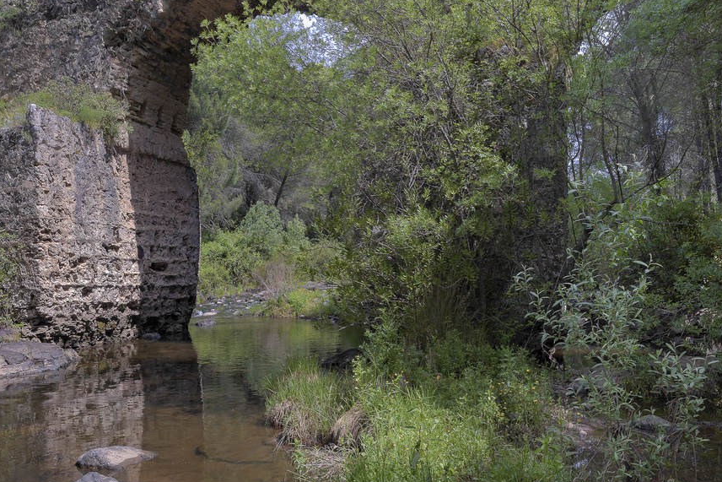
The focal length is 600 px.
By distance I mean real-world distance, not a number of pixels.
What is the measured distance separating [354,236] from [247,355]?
5119mm

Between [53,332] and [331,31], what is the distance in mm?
7761

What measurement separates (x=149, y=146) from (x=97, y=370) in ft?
17.6

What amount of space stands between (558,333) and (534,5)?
3.30 meters

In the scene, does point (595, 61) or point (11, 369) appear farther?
point (11, 369)

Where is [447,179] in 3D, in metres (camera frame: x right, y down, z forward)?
(0.88, -0.65, 6.53)

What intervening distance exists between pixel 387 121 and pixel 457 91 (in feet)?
2.58

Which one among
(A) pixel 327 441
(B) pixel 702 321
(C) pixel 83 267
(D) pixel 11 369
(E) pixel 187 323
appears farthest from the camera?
(E) pixel 187 323

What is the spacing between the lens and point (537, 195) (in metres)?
7.25

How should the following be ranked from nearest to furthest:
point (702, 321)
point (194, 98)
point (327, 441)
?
point (327, 441), point (702, 321), point (194, 98)

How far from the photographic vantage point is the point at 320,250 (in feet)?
39.7

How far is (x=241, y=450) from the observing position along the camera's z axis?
5773 millimetres

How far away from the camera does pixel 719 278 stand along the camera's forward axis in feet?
21.5

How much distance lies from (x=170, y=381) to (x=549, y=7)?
712cm

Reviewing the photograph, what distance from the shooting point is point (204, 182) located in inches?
941

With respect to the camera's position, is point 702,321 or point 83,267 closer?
point 702,321

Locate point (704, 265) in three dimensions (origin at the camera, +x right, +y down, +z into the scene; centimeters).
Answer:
(347, 26, 654)

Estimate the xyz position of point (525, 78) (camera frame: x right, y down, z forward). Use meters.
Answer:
(1.71, -1.72, 6.67)

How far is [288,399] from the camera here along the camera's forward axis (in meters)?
6.53

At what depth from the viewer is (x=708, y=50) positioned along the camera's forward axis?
18.9 ft

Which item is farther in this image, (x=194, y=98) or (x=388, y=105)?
(x=194, y=98)

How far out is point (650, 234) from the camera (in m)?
6.70

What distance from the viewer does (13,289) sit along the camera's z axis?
10.4 m
